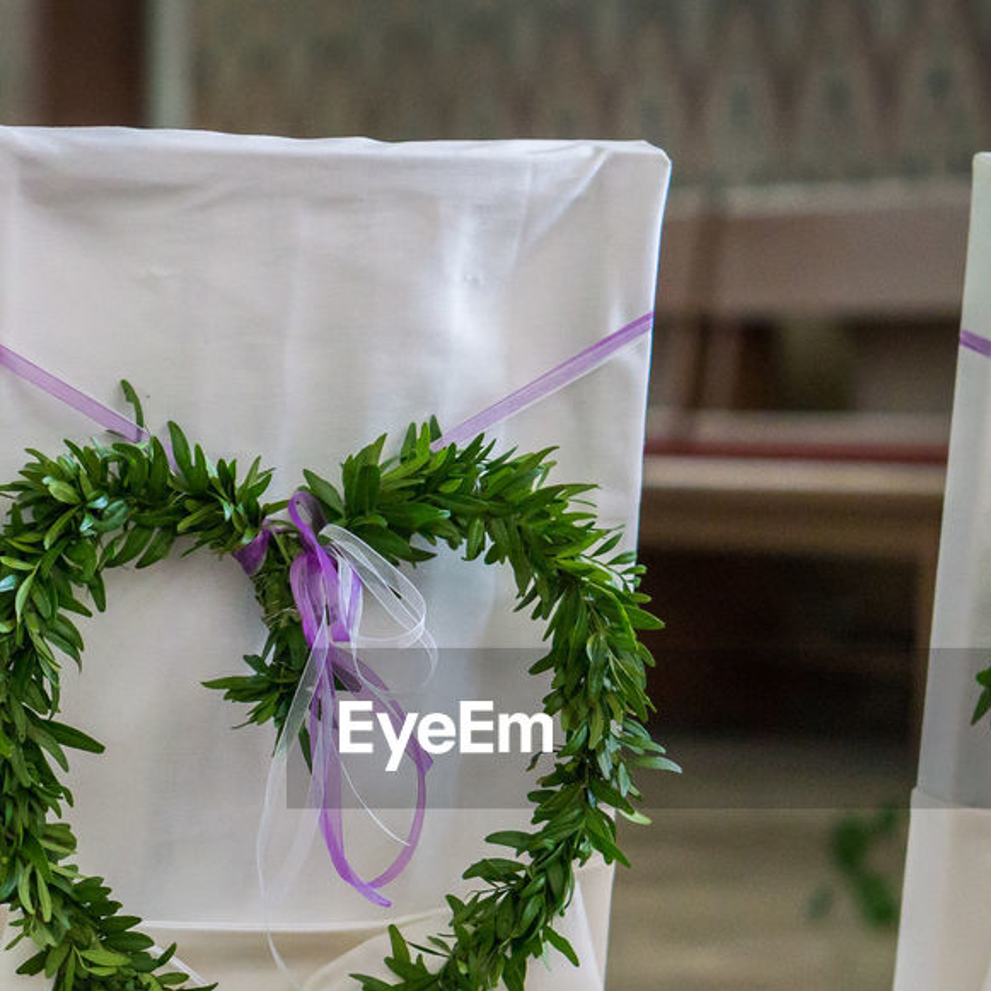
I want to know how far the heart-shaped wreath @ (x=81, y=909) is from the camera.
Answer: 206.2 cm.
